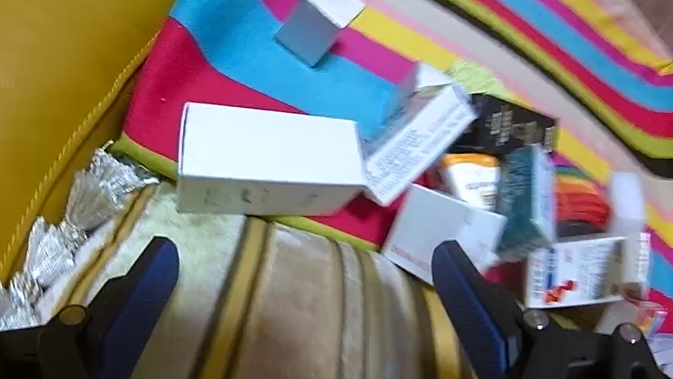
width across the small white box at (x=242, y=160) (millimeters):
48
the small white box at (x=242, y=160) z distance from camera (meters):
0.15
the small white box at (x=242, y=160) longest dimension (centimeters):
8
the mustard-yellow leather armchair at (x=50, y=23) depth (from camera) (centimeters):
16
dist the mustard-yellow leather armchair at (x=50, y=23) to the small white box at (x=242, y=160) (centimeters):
13
